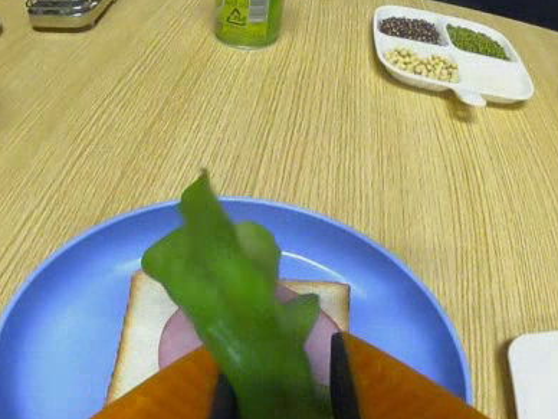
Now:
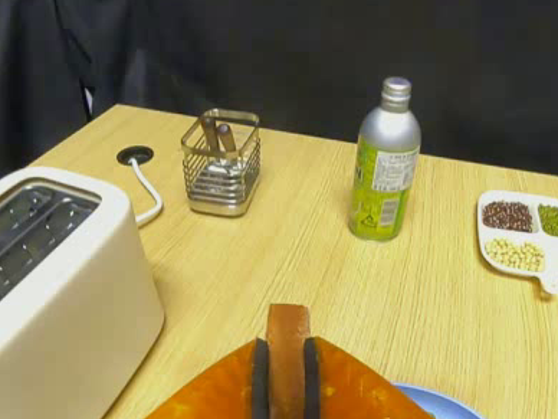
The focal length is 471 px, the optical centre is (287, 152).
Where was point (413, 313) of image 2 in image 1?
[291, 122]
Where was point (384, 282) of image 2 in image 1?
[254, 89]
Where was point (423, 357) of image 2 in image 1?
[306, 172]
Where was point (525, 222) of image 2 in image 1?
[432, 37]
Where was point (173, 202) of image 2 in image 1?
[13, 23]
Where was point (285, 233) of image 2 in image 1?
[137, 43]
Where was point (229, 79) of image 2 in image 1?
out of view
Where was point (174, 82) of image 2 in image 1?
out of view
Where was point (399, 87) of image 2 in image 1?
out of view
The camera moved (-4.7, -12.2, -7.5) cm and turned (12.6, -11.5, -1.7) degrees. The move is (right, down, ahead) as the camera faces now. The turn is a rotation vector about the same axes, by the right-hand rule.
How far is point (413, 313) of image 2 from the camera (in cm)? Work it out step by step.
In image 1: (291, 122)
Lens distortion: too large to triangulate
Estimated depth ≈ 41.0 cm
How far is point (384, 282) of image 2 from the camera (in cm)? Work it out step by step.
In image 1: (254, 89)
Lens distortion: too large to triangulate
Estimated depth ≈ 44.9 cm
